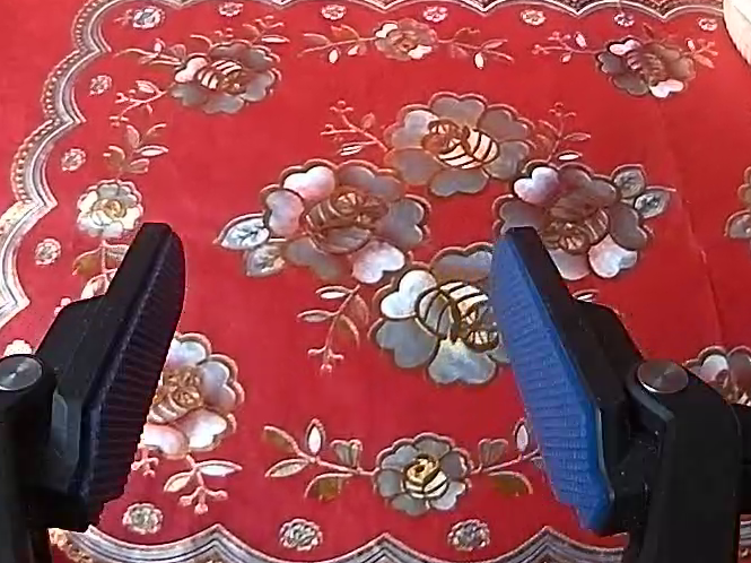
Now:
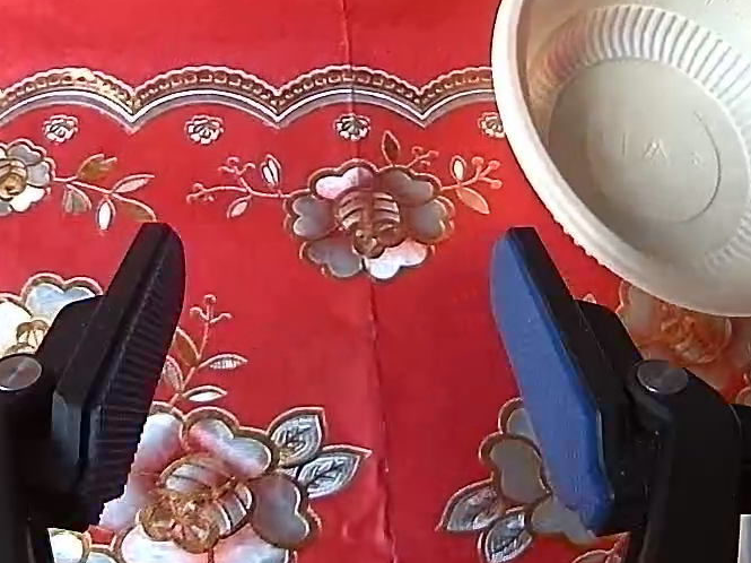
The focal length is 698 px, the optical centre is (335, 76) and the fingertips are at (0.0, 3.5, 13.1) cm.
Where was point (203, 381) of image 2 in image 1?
[566, 148]
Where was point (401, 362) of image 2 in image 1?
[683, 141]
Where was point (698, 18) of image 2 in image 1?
out of view
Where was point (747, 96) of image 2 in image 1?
out of view
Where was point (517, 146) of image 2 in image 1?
[742, 14]
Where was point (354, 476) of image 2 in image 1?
[668, 203]
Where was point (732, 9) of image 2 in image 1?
out of view
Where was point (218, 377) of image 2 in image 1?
[575, 145]
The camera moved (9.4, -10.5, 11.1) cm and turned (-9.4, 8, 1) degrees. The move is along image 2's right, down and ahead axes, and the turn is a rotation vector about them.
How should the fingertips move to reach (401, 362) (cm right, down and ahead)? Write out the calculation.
Match in image 1: (683, 141)
Lens distortion: large, but it mostly cancels out here
Without the rotation = (683, 141) rotated by (9.4, -8, -1) degrees = (568, 21)
Parallax in y = 21 - 362 = -341 px
Pixels from centre = 21 - 76 = -55 px
Depth = (focal length * move down - pixels from centre * move ahead) / parallax = (698 * (-10.5) - (-55) * 11.1) / (-341) = (-7329 - (-610.5)) / (-341) = -6718.5 / (-341) = 19.7 cm
Right of the camera ≈ 2.0 cm
Down from the camera ≈ 8.6 cm
Offset = (right, down, depth) - fingertips = (2.0, 8.6, 19.7) - (0.0, 3.5, 13.1) = (2.0, 5.1, 6.6) cm
Would the fingertips close on that exact spot? no
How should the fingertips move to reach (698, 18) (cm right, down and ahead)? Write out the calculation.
Match in image 1: out of view, so can't triangulate
Depth by eye ≈ 24.7 cm
Right of the camera ≈ 14.3 cm
Down from the camera ≈ -2.3 cm
Offset = (right, down, depth) - fingertips = (14.3, -2.3, 24.7) - (0.0, 3.5, 13.1) = (14.3, -5.8, 11.6) cm
Would the fingertips close on that exact spot? no
